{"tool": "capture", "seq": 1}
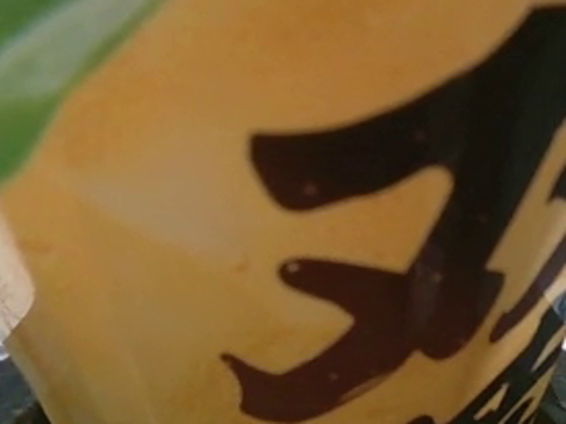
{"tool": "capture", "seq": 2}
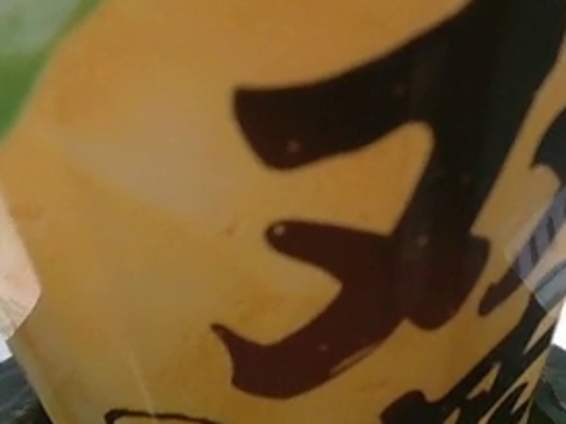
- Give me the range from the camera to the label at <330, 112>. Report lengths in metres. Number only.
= 0.048
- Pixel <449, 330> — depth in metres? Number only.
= 0.063
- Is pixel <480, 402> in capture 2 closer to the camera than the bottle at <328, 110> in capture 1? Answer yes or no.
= No
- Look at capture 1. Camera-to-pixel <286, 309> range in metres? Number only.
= 0.057
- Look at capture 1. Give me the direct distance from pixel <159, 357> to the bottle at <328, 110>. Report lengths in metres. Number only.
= 0.025
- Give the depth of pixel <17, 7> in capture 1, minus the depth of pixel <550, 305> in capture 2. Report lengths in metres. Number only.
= -0.026
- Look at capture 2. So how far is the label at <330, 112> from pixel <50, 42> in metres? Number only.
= 0.016
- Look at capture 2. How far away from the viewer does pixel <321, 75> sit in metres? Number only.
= 0.046
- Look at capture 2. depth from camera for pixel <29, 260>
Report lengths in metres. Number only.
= 0.057
